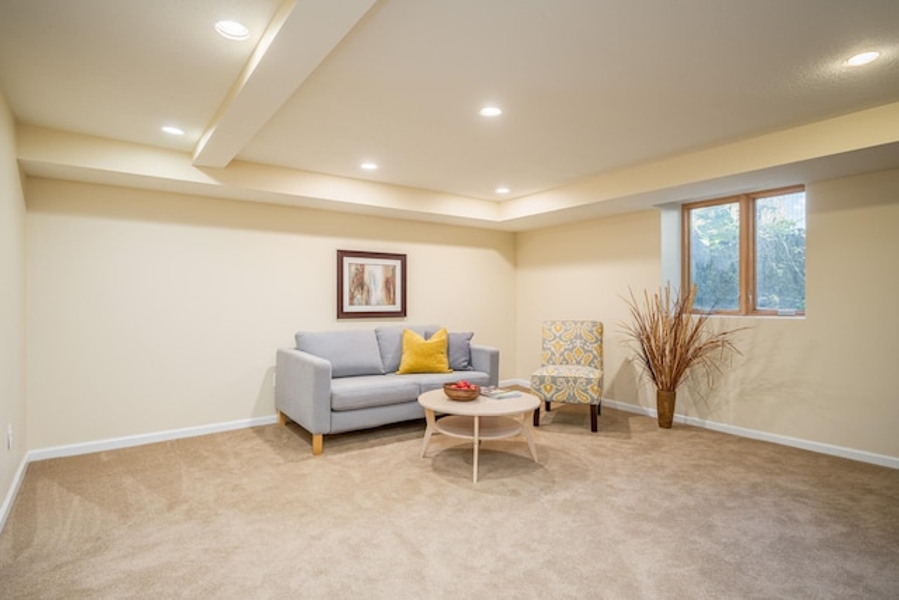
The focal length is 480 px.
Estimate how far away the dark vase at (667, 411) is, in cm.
431.2
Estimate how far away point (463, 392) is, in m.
3.37
